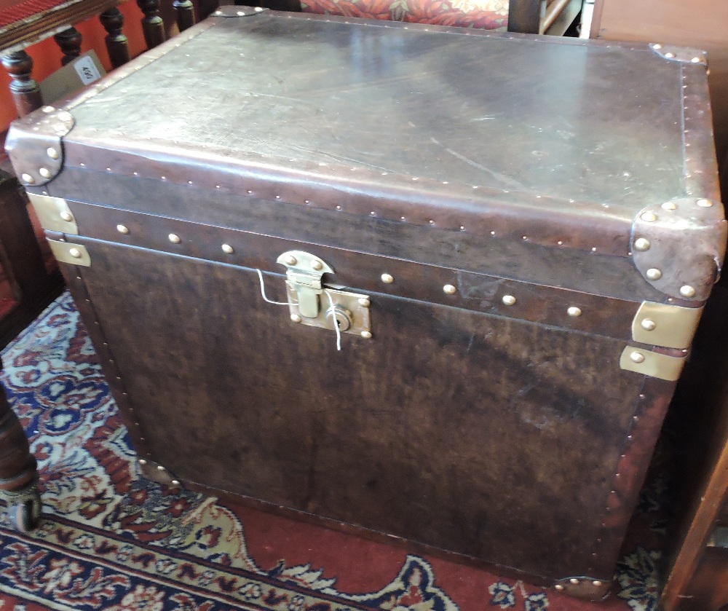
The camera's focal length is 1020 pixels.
Checking: how far is the lock plate at (339,303) from the metal latch at (322,296)?
Best guess: 1.8 centimetres.
If you measured the metal latch at (322,296) with a tape, what would you get along its longest side?
11.8 centimetres.
Along its longest axis, how long is the lock plate at (339,303)?
I'd put the lock plate at (339,303) at 8.2 centimetres.
depth from camera for the metal latch at (322,296)
It's roughly 99.9 centimetres from the lens.
please estimate depth for the lock plate at (339,303)
The camera is 99.5 centimetres from the lock plate at (339,303).
